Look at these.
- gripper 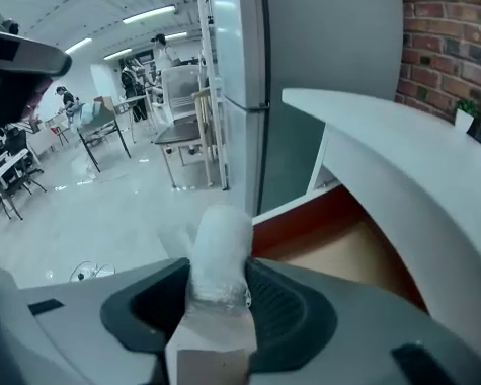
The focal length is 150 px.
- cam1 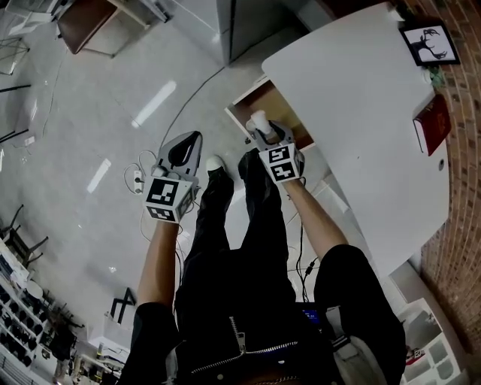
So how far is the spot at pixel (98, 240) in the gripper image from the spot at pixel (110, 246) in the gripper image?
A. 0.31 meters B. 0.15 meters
B.
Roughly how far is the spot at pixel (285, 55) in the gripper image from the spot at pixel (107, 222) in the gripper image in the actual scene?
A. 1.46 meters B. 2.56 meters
A.
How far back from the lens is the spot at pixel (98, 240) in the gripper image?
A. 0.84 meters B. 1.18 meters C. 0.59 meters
A.
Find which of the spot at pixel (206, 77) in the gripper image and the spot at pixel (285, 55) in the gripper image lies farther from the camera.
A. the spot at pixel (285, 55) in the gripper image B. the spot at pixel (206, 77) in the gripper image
B.
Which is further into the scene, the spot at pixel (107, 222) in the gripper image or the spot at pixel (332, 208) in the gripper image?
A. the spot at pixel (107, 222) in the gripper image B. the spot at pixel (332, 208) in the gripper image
A.
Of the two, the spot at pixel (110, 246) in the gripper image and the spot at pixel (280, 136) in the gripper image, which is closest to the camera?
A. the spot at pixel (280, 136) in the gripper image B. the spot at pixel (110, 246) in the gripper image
A.
